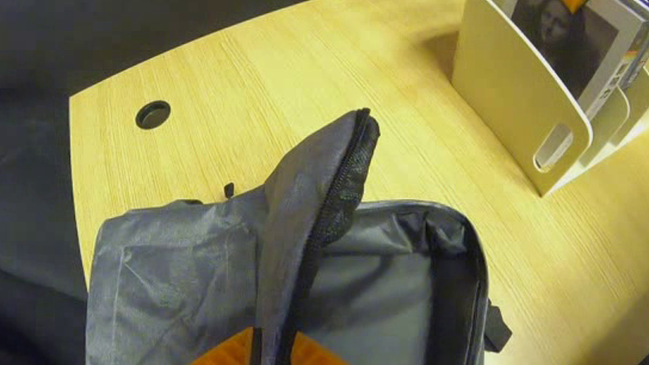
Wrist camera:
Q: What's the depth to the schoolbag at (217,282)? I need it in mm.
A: Estimated at 341 mm.
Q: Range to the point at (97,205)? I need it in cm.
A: Approximately 44.8 cm.
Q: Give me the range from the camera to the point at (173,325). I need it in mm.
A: It's roughly 318 mm from the lens.
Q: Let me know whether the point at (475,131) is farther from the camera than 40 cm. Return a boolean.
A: True
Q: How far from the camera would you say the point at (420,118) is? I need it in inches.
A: I'd estimate 19.3 in.
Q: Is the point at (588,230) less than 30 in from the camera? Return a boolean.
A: True
